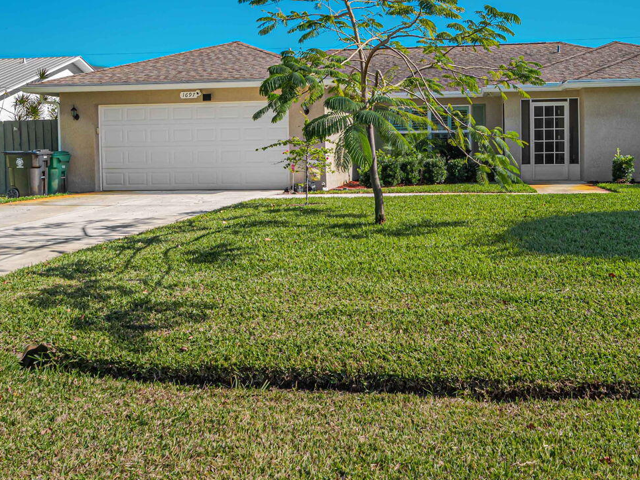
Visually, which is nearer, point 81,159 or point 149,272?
point 149,272

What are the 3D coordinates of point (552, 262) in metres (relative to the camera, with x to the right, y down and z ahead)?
(2.22, 0.21, 5.51)

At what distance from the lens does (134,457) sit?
2.93 m

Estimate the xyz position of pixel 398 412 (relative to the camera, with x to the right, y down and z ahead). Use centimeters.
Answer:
(43, 88, 322)

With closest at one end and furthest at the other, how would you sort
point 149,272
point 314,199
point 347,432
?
point 347,432 < point 149,272 < point 314,199

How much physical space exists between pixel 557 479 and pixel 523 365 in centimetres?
102

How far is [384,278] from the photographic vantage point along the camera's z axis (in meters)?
5.29

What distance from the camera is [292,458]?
284cm

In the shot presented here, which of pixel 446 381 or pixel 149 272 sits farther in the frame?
pixel 149 272

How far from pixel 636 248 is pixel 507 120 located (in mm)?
9043

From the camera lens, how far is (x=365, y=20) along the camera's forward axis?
659cm

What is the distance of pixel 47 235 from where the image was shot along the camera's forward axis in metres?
8.74

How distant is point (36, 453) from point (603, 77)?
1361 centimetres

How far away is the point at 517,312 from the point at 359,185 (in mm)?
10207

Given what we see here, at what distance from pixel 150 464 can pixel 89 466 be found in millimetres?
253

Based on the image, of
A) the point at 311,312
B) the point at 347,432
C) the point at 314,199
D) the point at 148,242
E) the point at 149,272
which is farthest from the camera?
the point at 314,199

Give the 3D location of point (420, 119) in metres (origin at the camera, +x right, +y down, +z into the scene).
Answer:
(1.03, -1.23, 5.86)

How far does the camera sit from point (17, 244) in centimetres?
804

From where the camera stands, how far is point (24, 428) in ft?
10.7

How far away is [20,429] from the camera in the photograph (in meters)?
3.26

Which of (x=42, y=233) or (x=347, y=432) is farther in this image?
(x=42, y=233)

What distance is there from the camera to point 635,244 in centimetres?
597

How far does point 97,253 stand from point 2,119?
19.2m
